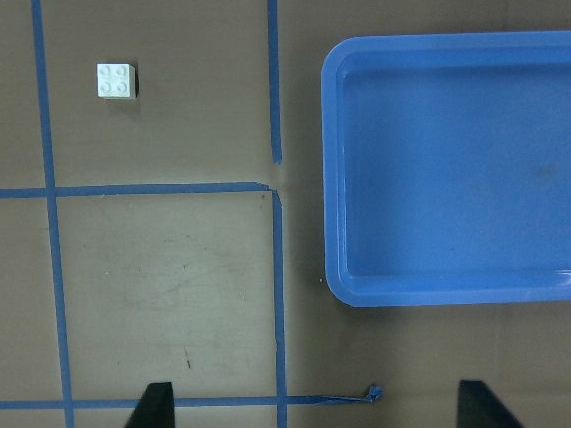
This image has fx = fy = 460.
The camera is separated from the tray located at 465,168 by 49.0 centimetres.
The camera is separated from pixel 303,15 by 47.4 centimetres.
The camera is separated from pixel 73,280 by 50.4 centimetres.
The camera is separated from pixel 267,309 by 50.9 centimetres.
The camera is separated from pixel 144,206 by 49.6 centimetres.
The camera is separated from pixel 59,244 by 50.0 centimetres.
